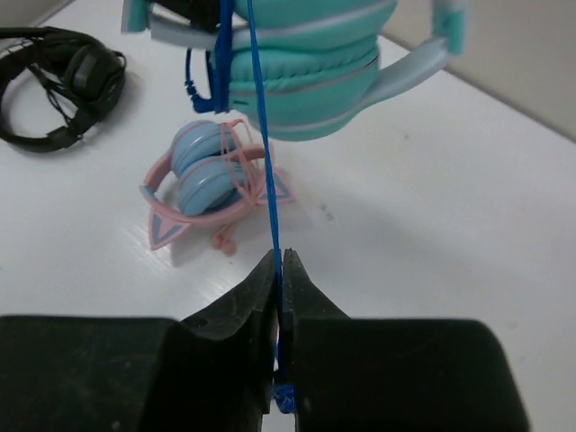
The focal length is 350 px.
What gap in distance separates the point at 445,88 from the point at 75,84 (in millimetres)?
523

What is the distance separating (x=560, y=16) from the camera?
41.3cm

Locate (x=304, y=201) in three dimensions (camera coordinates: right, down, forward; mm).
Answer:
(11, -16, 470)

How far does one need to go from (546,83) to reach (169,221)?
0.53 m

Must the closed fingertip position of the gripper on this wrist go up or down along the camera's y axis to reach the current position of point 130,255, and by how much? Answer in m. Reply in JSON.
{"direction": "down", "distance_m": 0.032}

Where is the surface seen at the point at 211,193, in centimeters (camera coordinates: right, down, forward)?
(-9.3, -2.2, 39.1)

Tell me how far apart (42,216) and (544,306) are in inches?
25.26

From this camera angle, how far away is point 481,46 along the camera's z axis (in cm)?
49.4

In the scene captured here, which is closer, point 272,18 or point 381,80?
point 272,18

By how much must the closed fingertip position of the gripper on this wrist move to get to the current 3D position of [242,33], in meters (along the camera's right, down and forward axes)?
(-0.018, -0.099, 0.007)

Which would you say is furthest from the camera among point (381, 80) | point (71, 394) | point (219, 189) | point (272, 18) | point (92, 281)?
point (92, 281)

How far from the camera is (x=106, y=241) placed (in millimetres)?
437

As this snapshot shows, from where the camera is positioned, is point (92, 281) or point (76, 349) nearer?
point (76, 349)

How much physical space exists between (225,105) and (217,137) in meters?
0.24

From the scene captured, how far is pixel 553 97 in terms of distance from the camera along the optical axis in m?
0.49

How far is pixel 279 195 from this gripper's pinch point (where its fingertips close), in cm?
26.6

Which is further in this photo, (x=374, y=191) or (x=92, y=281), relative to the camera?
(x=374, y=191)

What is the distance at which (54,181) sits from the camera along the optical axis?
46.2 cm

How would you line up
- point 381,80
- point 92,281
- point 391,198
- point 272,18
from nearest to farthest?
point 272,18, point 381,80, point 92,281, point 391,198

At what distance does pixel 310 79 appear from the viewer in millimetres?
165

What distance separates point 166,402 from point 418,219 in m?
0.47

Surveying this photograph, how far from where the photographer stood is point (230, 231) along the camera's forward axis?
1.463 feet

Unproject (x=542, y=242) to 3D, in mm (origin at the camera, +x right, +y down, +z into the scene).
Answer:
(329, 39, 466)

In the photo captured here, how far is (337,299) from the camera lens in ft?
1.40

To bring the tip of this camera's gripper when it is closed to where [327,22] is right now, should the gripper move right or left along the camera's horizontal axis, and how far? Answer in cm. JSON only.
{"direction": "right", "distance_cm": 1.9}

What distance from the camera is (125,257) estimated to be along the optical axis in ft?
1.42

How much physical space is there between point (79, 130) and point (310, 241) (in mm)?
335
